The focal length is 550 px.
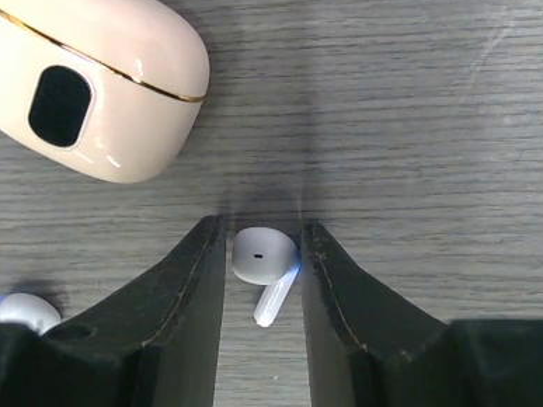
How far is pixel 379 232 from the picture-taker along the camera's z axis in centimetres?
14.9

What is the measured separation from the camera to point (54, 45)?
0.372 feet

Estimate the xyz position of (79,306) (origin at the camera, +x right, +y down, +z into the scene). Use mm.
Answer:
(-59, 31, 169)

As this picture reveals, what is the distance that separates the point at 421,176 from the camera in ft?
0.465

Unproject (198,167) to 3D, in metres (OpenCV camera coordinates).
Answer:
(-0.020, -0.010, 0.147)

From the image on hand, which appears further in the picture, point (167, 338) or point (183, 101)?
point (183, 101)

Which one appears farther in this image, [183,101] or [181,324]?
[183,101]

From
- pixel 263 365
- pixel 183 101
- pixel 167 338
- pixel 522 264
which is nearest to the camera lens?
pixel 167 338

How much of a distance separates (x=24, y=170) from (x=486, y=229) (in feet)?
0.417

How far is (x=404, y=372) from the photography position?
0.045 meters

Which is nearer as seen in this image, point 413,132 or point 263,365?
point 413,132

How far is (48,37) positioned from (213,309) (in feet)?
0.227

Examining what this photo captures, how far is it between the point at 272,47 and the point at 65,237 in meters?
0.082

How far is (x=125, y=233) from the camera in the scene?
15.7cm

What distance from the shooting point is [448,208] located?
0.474 ft

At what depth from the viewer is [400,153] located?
14.0 centimetres

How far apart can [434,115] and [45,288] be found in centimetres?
12.3

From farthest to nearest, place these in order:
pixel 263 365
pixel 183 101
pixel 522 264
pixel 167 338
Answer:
pixel 263 365, pixel 522 264, pixel 183 101, pixel 167 338

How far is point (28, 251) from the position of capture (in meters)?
0.163

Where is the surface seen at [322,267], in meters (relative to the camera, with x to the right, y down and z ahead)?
(0.010, 0.012, 0.108)

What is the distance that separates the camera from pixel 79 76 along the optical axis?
115 mm

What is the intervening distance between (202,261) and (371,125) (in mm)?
56

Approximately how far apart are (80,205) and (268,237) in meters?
0.054
